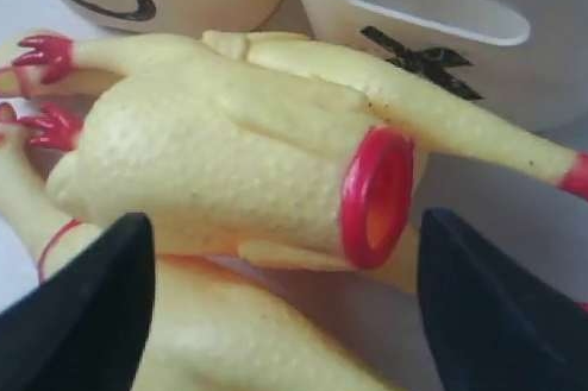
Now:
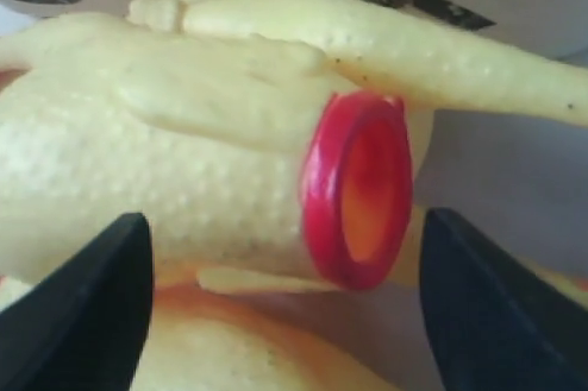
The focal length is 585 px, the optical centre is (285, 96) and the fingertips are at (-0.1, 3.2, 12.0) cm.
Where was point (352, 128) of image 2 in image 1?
[383, 152]
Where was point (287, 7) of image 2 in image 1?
[335, 59]
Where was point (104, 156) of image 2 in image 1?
[203, 143]
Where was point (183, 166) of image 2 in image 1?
[260, 158]
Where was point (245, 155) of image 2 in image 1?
[306, 157]
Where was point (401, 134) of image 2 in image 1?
[409, 165]
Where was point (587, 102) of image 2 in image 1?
[543, 162]
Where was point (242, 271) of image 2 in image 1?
[277, 245]
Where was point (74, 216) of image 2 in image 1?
[174, 183]
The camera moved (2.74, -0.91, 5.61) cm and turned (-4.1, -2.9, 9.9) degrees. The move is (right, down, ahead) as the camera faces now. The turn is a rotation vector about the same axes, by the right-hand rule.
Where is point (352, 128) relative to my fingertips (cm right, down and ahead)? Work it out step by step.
Match in image 1: (383, 152)
Lens distortion: small
Corrected for the turn = (383, 152) rotated by (4.1, 2.9, -9.9) degrees = (418, 90)
Disparity in x = 418 - 352 = 66 px
Pixels from centre = 418 - 285 = 133 px
Depth = (focal length * move right - pixels from centre * move ahead) / disparity = (585 * 2.74 - 133 * 5.61) / 66 = (1602.9 - 746.13) / 66 = 856.77 / 66 = 13.0 cm
Right of the camera = (x - centre x) * depth / focal length = (352 - 285) * 13.0 / 585 = 1.5 cm
Down from the camera = (y - centre y) * depth / focal length = (128 - 96) * 13.0 / 585 = 0.7 cm
Offset = (right, down, depth) - fingertips = (1.5, 0.7, 13.0) - (-0.1, 3.2, 12.0) = (1.6, -2.5, 1.0) cm
Between the fingers? no
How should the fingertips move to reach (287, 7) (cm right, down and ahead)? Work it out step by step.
Match in image 1: (335, 59)
Lens distortion: small
Corrected for the turn = (335, 59) rotated by (4.1, 2.9, -9.9) degrees = (354, 6)
Disparity in x = 354 - 287 = 67 px
Pixels from centre = 354 - 285 = 69 px
Depth = (focal length * move right - pixels from centre * move ahead) / disparity = (585 * 2.74 - 69 * 5.61) / 67 = (1602.9 - 387.09) / 67 = 1215.81 / 67 = 18.1 cm
Right of the camera = (x - centre x) * depth / focal length = (287 - 285) * 18.1 / 585 = 0.1 cm
Down from the camera = (y - centre y) * depth / focal length = (7 - 96) * 18.1 / 585 = -2.8 cm
Offset = (right, down, depth) - fingertips = (0.1, -2.8, 18.1) - (-0.1, 3.2, 12.0) = (0.2, -6.0, 6.1) cm
Between the fingers? no
